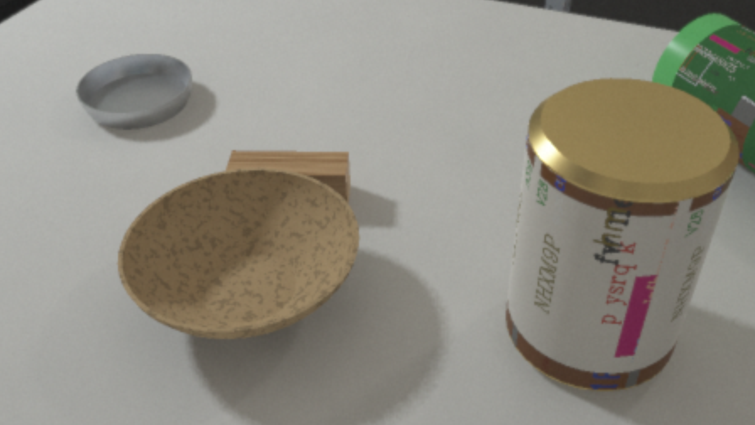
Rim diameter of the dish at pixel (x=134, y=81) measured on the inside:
2.7 inches
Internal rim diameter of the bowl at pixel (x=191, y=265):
4.1 inches
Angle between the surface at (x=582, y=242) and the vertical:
0 degrees
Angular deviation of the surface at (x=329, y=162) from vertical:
90 degrees
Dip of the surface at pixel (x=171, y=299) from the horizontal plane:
39 degrees
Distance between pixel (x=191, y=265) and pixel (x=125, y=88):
7.3 inches
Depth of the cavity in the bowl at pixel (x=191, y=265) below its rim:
1.2 inches
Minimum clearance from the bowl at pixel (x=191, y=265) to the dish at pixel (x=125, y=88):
4.1 inches
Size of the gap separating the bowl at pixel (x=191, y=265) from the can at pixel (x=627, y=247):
2.6 inches
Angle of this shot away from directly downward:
49 degrees
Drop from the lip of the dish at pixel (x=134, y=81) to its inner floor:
0.5 inches
